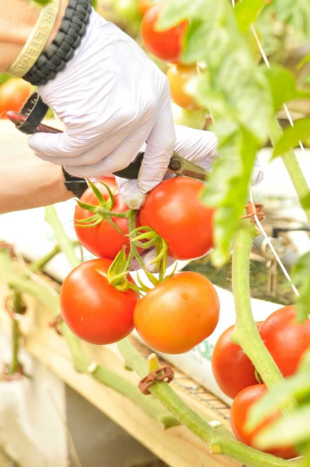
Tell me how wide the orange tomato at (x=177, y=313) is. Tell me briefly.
Looks like 6.8 cm.

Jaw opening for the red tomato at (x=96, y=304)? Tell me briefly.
The red tomato at (x=96, y=304): about 6.9 cm.

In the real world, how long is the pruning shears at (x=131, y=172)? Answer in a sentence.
I make the pruning shears at (x=131, y=172) about 18.0 cm.

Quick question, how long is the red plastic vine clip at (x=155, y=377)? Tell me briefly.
3.3 cm, roughly.

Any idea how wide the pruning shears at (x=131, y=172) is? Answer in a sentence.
I'd put it at 5.8 cm.

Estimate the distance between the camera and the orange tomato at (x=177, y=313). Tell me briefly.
About 63.4 cm.

